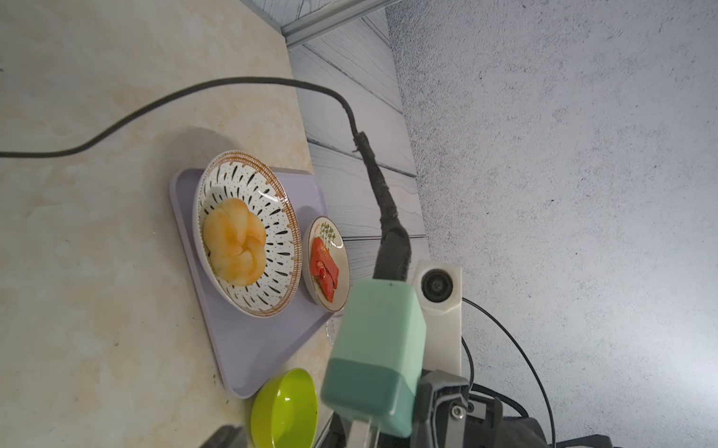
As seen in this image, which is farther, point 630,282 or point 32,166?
point 630,282

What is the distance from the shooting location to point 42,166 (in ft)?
0.833

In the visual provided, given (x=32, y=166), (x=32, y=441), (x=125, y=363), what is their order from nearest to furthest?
(x=32, y=441) < (x=32, y=166) < (x=125, y=363)

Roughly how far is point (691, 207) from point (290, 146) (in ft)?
2.454

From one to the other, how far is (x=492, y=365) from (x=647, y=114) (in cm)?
55.7

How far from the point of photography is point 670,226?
584 mm

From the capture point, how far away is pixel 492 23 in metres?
0.646

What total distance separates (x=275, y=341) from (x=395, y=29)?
2.026ft

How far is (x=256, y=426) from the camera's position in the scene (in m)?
0.373

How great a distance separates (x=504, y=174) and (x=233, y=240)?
0.548 meters

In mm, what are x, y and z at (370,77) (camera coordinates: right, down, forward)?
(26, -285, 701)

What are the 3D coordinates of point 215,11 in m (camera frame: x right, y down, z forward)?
(-0.213, -0.293, 0.506)

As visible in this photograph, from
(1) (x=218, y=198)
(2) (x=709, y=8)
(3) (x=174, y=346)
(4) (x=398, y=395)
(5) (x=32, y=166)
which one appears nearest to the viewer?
(4) (x=398, y=395)

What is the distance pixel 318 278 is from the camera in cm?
57.9

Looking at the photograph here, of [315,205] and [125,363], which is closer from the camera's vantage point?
[125,363]

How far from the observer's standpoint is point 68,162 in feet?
0.890

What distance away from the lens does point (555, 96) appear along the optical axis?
0.628 m

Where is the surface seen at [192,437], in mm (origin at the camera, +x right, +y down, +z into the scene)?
(-174, 209, 315)

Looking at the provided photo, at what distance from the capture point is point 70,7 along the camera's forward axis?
11.97 inches

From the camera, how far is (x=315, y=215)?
26.36 inches

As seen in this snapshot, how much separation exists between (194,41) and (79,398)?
16.09 inches

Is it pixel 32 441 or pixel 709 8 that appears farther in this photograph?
pixel 709 8

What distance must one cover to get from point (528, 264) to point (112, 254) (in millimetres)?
700
